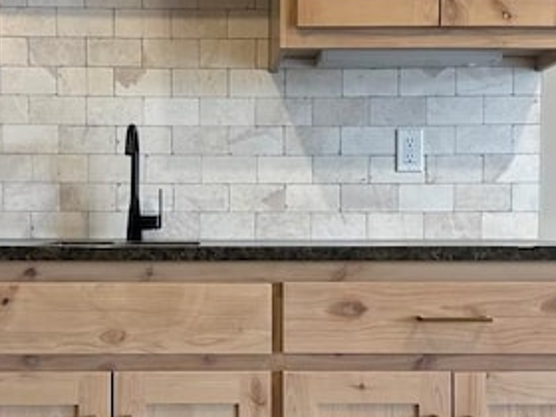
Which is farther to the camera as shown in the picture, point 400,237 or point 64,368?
point 400,237

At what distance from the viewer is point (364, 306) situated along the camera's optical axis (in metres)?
1.82

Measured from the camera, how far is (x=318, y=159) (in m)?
2.44

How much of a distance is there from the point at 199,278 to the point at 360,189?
776 mm

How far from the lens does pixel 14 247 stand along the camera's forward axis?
1.74 meters

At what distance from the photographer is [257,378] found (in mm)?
1792

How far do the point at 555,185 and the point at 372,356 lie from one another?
3.15 ft

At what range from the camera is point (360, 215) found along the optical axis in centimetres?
245

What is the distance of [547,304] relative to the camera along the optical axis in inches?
72.9

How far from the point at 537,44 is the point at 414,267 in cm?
67

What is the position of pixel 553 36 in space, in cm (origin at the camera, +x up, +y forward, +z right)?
(39, 215, 62)

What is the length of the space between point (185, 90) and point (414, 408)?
3.44 ft

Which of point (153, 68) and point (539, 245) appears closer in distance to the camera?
point (539, 245)

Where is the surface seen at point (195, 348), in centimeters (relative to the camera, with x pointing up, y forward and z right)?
(-28, 178, -16)

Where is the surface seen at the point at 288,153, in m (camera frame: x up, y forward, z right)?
(0.14, 2.43, 0.03)

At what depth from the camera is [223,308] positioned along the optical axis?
5.87ft

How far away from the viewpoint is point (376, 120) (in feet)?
8.07

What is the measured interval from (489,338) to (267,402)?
0.46 m

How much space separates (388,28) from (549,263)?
2.09 ft

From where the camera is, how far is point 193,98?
2.41 metres
